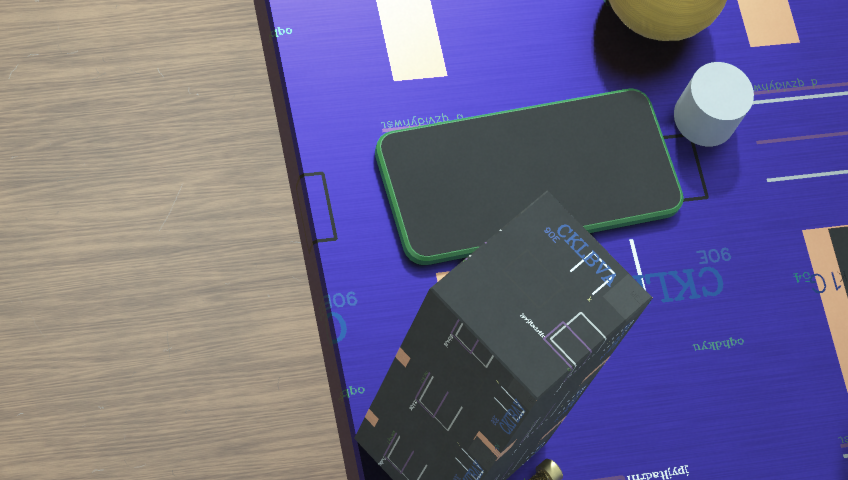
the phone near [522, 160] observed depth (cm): 118.2
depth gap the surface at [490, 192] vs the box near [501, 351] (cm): 22.9
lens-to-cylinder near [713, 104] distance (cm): 119.0
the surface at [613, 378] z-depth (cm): 115.3
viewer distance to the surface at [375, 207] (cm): 116.5
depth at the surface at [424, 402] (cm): 102.4
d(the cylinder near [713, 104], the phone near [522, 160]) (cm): 10.1
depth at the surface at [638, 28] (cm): 120.7
